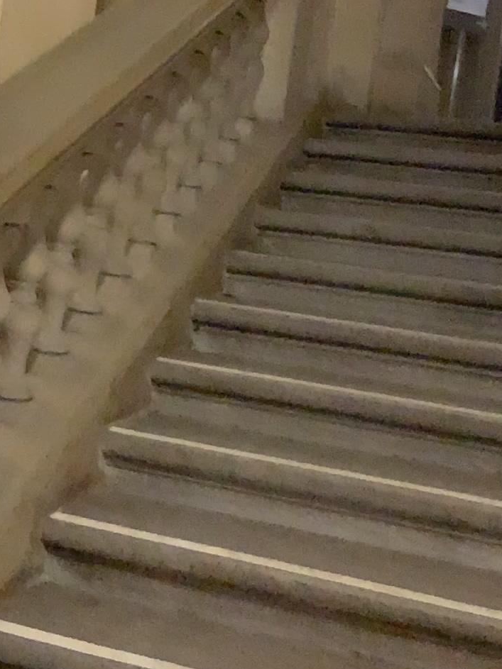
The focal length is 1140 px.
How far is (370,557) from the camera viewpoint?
2.69 metres

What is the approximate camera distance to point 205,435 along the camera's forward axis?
121 inches

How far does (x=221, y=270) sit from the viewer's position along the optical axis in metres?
3.91

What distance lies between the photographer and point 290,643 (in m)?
2.50

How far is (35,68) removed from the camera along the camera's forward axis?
2902 mm

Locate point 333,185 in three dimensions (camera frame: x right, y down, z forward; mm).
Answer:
(322, -587, 4493)

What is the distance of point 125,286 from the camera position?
11.1 ft

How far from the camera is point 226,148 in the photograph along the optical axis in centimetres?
415

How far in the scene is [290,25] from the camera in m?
4.86

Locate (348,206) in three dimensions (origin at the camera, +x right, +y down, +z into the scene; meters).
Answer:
(0.37, -0.48, 4.30)

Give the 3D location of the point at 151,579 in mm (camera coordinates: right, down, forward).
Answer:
(-230, 565, 2668)

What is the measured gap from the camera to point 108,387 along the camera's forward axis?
3.09 m
